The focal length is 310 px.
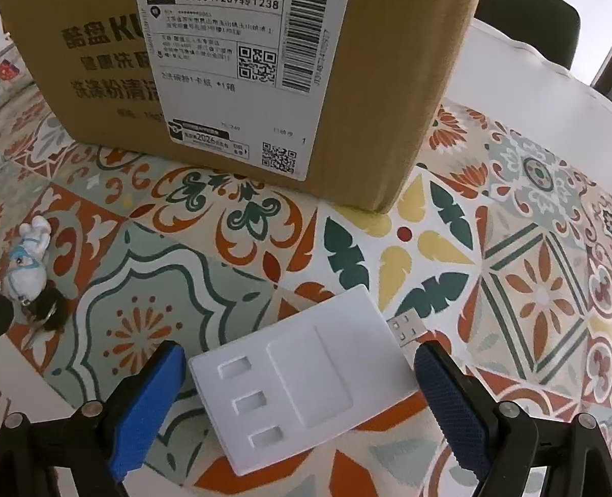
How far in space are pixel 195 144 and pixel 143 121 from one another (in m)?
0.04

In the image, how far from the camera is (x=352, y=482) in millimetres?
101

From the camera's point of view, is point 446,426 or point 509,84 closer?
point 446,426

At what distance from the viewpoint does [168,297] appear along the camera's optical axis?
0.13 metres

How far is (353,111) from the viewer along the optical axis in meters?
0.10

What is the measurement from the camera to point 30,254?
0.12 m

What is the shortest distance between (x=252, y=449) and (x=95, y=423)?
0.183ft

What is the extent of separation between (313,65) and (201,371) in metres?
0.11

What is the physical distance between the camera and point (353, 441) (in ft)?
0.36

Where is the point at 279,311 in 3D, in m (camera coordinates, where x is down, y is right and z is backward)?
(0.027, -0.011, -0.134)

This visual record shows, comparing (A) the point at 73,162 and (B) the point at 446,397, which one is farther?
(A) the point at 73,162

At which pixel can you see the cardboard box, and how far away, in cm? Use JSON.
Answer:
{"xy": [395, 86], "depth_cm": 8.9}

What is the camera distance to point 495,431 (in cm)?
5.9

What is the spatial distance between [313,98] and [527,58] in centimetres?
42.4

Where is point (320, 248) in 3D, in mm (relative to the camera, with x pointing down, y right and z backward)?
(0, 7, -148)

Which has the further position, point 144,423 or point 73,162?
point 73,162

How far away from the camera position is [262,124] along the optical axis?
122 mm

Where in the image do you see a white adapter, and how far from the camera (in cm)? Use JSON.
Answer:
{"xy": [304, 366], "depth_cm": 10.7}

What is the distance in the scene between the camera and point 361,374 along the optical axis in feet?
0.35
